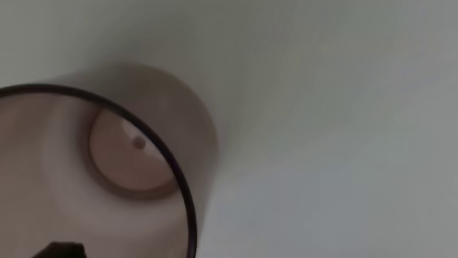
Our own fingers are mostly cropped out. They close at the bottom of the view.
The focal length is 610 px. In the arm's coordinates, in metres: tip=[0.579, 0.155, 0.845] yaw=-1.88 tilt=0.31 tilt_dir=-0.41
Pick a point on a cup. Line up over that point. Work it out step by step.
Cup: at (67, 194)
Spot straight below the gripper: (274, 159)
Error right in the picture ≈ -0.074 m
Error up in the picture ≈ -0.010 m
Picture right, in the arm's axes = (cos(yaw), sin(yaw)) = (cos(-1.88), sin(-1.88)) = (-0.304, -0.953)
Picture up, in the arm's axes = (-sin(yaw), cos(yaw)) = (0.953, -0.304)
Move = error right * picture right + error up * picture up = -0.074 * (-0.304, -0.953) + (-0.010) * (0.953, -0.304) = (0.013, 0.074) m
New position = tip + move = (0.579, 0.155) + (0.013, 0.074) = (0.592, 0.229) m
Distance to move = sqrt(0.013^2 + 0.074^2) = 0.075 m
Lined up before the move (within 0.02 m)? 0.075 >= 0.02, so no
